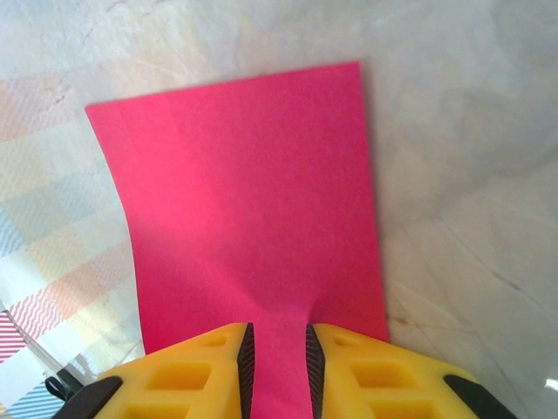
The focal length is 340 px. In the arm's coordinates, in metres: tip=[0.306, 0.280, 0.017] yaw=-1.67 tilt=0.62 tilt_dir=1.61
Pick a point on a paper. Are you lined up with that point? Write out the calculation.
Paper: pixel (244, 201)
Going straight down, the gripper lands at: (292, 326)
Error right in the image ≈ -0.014 m
Error up in the image ≈ 0.037 m
Image right, in the arm's axes = (cos(yaw), sin(yaw)) = (cos(-1.67), sin(-1.67)) = (-0.099, -0.995)
Image up, in the arm's axes = (-sin(yaw), cos(yaw)) = (0.995, -0.099)
Move = error right × image right + error up × image up = -0.014 × (-0.099, -0.995) + 0.037 × (0.995, -0.099) = (0.038, 0.010) m
New position = tip + move = (0.306, 0.280) + (0.038, 0.010) = (0.344, 0.290) m
Distance to move = √(0.038² + 0.010²) = 0.039 m
Lined up (within 0.02 m)? 0.039 ≥ 0.02, so no
